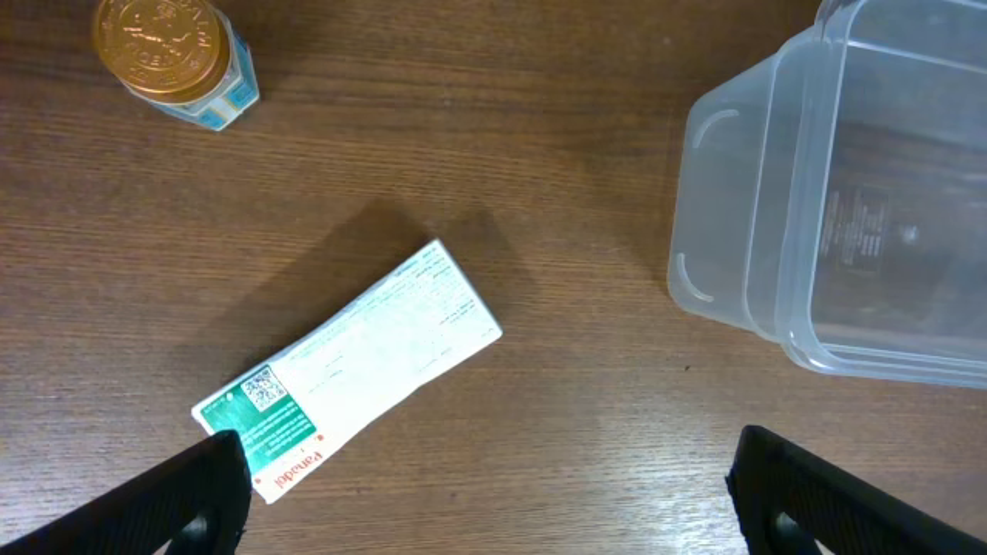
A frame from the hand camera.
How much approach distance remains between the fingertips and the small bottle at (x=173, y=51), in m? Answer in a sentence. Answer: The forward offset of the small bottle at (x=173, y=51) from the gripper's fingertips along the tool axis is 0.110 m.
by how far is the small bottle at (x=173, y=51) above or below the gripper axis in the wrist cam image
(Unit: m) Answer in a sentence. Answer: On the wrist cam picture, the small bottle at (x=173, y=51) is away from where the fingers aim, vertically, by 0.068 m up.
left or right of the gripper, the small bottle at (x=173, y=51)? Answer in a sentence. Answer: The small bottle at (x=173, y=51) lies to the gripper's left.
